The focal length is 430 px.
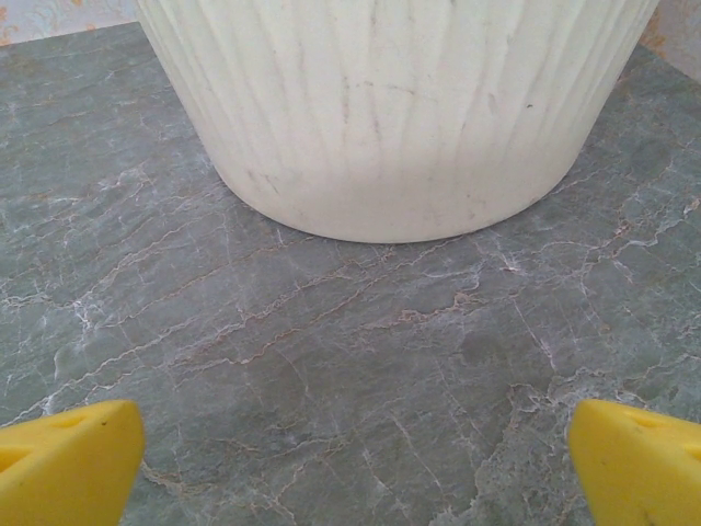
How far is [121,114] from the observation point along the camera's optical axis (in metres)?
0.279

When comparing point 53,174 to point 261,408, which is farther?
point 53,174

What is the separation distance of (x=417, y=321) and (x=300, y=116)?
89mm

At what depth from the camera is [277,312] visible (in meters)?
0.178

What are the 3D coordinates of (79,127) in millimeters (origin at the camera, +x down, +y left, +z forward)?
(-85, 178, 273)

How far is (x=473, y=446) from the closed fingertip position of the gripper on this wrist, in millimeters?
68

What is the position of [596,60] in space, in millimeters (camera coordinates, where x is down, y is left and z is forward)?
(-66, -80, 140)

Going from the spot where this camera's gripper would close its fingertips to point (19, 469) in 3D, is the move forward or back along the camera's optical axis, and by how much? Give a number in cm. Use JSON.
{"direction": "back", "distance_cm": 3.0}

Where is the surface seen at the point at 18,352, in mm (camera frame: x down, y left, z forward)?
(38, 139, 175)

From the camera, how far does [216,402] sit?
157 millimetres

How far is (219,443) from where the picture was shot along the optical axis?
0.148 meters

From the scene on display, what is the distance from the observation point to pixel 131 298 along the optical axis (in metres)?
0.188

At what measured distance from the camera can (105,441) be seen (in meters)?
0.081

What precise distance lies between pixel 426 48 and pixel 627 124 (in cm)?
17.8

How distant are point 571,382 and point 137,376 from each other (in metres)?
0.162

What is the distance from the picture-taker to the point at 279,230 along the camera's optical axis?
207 millimetres

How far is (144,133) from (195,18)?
155 millimetres

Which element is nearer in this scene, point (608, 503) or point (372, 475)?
point (608, 503)

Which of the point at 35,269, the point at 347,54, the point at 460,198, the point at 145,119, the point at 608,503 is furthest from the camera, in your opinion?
the point at 145,119

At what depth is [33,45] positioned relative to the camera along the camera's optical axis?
35.1cm

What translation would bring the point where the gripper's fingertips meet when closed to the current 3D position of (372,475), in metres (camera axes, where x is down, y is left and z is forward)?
(0.035, -0.005, 0.045)

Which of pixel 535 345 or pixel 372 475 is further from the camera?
pixel 535 345

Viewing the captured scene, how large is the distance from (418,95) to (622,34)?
0.235 ft

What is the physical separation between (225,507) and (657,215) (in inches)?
8.48

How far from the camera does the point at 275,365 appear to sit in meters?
0.164

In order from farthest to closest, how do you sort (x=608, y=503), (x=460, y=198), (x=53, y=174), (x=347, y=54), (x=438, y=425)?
1. (x=53, y=174)
2. (x=460, y=198)
3. (x=438, y=425)
4. (x=347, y=54)
5. (x=608, y=503)

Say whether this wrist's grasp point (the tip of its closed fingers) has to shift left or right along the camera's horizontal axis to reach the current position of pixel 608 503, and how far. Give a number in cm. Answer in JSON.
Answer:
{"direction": "right", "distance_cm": 4.8}
